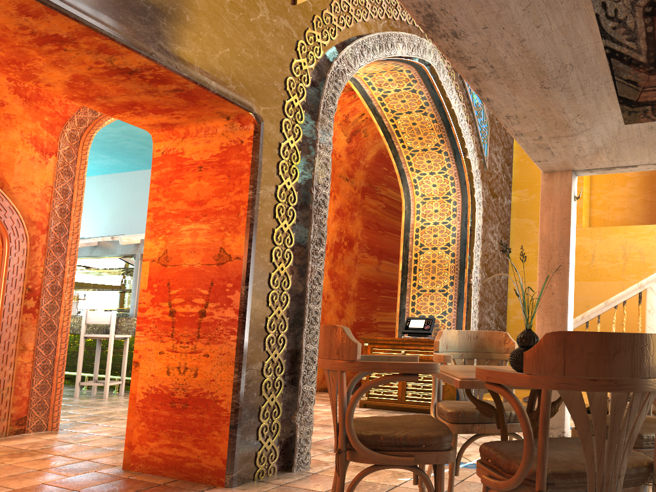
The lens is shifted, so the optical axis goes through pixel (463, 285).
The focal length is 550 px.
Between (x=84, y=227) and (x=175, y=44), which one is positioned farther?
(x=84, y=227)

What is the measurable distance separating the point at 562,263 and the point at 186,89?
2971 mm

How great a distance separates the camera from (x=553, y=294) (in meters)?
4.31

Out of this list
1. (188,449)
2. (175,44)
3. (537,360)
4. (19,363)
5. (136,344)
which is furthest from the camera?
(19,363)

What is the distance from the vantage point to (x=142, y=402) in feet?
14.0

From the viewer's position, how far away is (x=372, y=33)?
18.2ft

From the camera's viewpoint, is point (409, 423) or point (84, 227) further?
point (84, 227)

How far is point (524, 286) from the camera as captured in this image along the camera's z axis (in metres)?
9.84

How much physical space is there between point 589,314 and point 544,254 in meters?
3.63

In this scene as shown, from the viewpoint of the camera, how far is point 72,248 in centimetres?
586

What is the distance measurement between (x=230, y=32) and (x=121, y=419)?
4.87 metres

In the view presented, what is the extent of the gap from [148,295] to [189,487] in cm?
155

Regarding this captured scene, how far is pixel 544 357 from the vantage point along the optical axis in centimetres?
198

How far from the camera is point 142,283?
4404 mm

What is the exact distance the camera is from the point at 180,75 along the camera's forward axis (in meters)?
3.47

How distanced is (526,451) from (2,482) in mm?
4004

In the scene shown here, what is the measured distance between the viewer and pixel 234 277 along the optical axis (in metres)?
4.04

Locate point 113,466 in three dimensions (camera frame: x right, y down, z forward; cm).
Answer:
(-275, 145, 436)

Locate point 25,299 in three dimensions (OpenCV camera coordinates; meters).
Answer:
(-4.38, 0.15, 5.52)

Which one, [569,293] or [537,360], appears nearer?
[537,360]

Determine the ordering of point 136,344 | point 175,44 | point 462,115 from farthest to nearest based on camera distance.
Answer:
point 462,115 > point 136,344 > point 175,44

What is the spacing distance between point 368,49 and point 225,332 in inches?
119

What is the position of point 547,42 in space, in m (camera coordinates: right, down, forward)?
(0.38, -1.12, 2.51)
